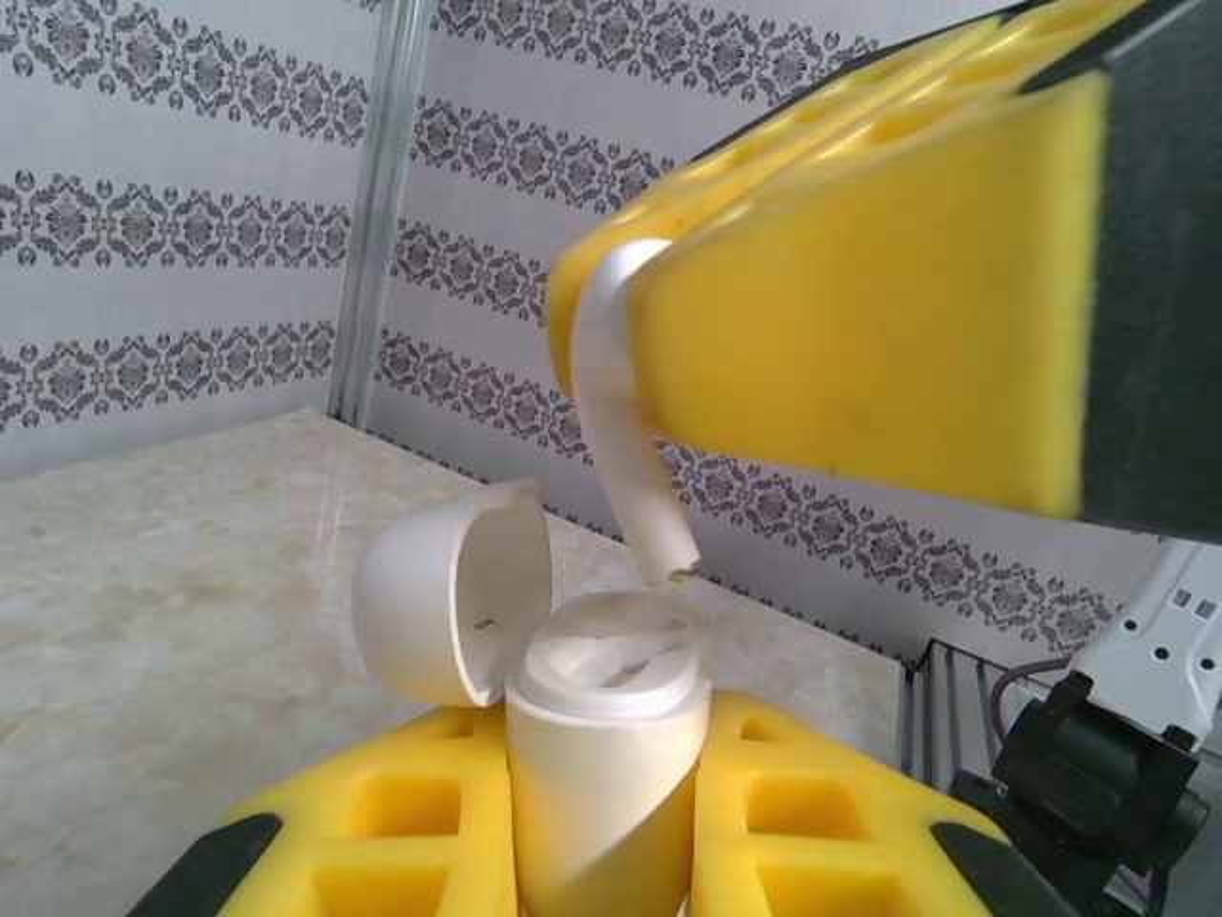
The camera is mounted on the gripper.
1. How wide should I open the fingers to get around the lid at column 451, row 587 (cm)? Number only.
2.1
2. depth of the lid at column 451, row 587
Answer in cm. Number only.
7.1
